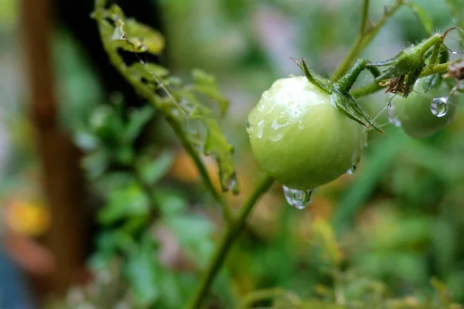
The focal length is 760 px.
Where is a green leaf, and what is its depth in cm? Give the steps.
Pixel: (193, 117)
Opposite edges: (139, 63), (237, 191)
Size in pixels = sqrt((237 - 139)**2 + (191 - 63)**2) = 161 px
Real size ~ 4.7 cm
Distance from the camera = focal length * real size / size in pixels = 760 * 4.7 / 161 = 22.2 cm
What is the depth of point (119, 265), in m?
0.341
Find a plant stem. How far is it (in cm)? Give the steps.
Pixel: (170, 121)
Opposite edges: (96, 8), (230, 220)
Size in pixels = sqrt((230 - 96)**2 + (220 - 8)**2) = 251 px
Real size ~ 7.4 cm
Distance from the camera = focal length * real size / size in pixels = 760 * 7.4 / 251 = 22.4 cm
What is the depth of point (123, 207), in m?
0.313
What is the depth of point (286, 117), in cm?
18.6
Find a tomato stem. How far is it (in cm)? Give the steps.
Pixel: (378, 87)
Opposite edges: (351, 94), (458, 60)
Size in pixels = sqrt((458 - 351)**2 + (94 - 60)**2) = 112 px
Real size ~ 2.9 cm
Distance from the camera = focal length * real size / size in pixels = 760 * 2.9 / 112 = 19.7 cm
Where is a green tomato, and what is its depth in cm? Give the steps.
Pixel: (303, 135)
Opposite edges: (260, 101), (351, 169)
Size in pixels = sqrt((351 - 260)**2 + (169 - 101)**2) = 114 px
Real size ~ 2.8 cm
Distance from the camera = focal length * real size / size in pixels = 760 * 2.8 / 114 = 18.7 cm
